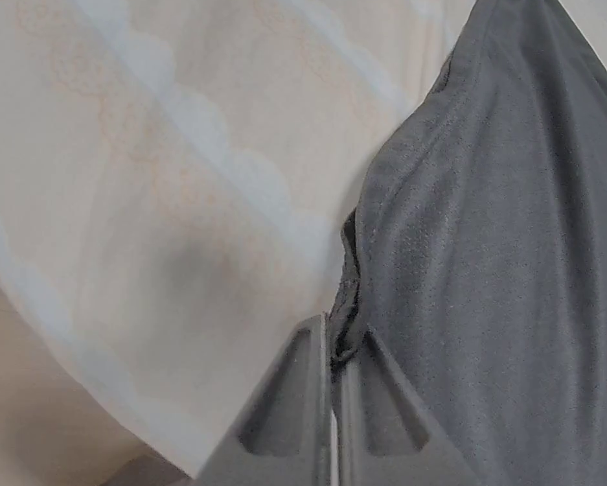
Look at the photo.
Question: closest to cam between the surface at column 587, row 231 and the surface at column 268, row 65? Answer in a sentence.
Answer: Pretty sure it's the surface at column 268, row 65.

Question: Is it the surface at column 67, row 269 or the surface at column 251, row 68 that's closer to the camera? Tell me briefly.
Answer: Should be the surface at column 67, row 269.

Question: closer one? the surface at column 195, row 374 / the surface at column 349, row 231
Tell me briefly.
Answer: Going with the surface at column 195, row 374.

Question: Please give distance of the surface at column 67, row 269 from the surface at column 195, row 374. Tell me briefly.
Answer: Best guess: 4.8 cm.

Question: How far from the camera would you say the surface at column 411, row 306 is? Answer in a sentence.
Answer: I'd estimate 12.5 cm.

